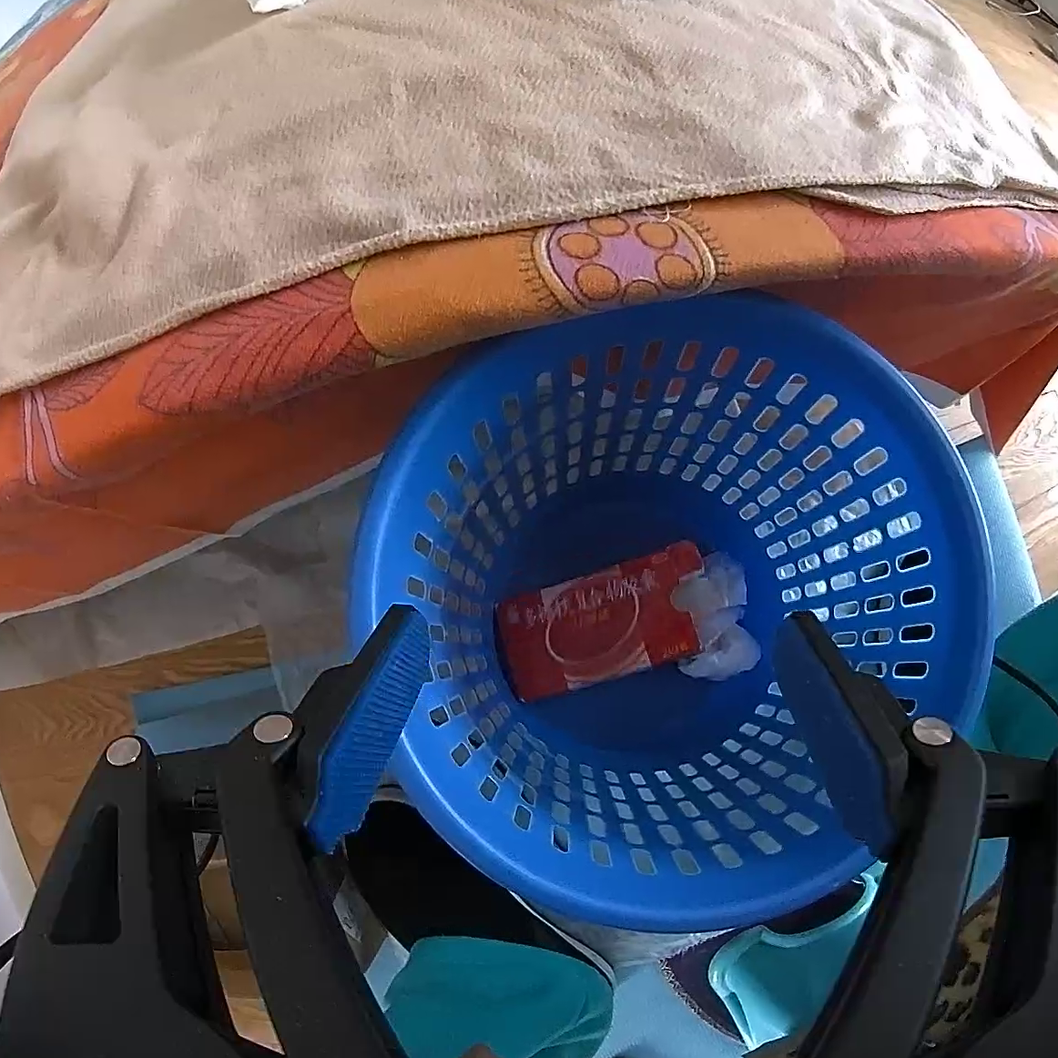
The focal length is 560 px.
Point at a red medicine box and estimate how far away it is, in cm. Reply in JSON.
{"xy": [605, 625], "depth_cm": 37.3}
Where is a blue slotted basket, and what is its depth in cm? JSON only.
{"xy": [737, 423], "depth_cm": 30.1}
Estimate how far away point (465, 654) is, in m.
0.287
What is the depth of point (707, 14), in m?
0.200
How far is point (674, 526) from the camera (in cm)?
41.2
